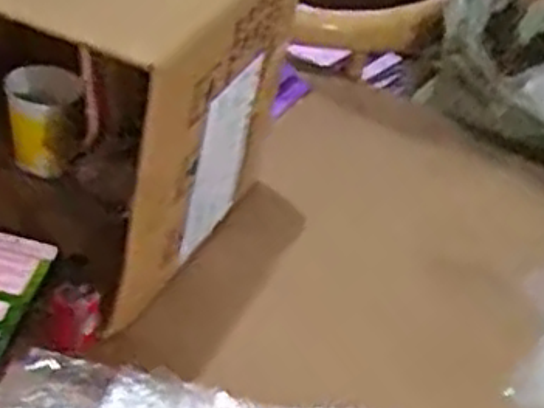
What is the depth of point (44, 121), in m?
0.808
